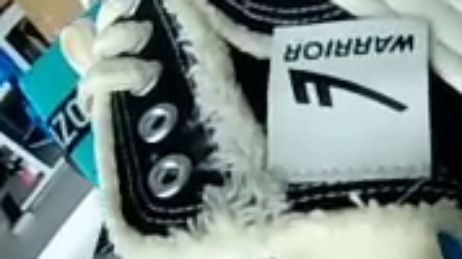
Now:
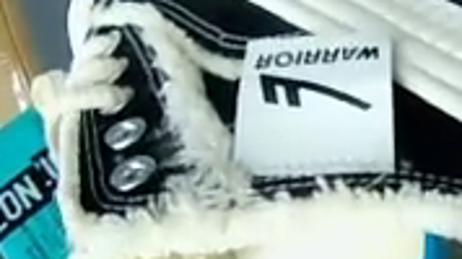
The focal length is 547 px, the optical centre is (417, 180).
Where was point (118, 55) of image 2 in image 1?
[141, 18]
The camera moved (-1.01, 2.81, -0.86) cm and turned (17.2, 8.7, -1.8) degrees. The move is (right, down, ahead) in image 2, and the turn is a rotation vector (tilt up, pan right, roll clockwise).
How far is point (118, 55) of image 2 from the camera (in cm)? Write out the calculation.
Match in image 1: (141, 18)
Lens distortion: too large to triangulate
Estimated depth ≈ 14.7 cm
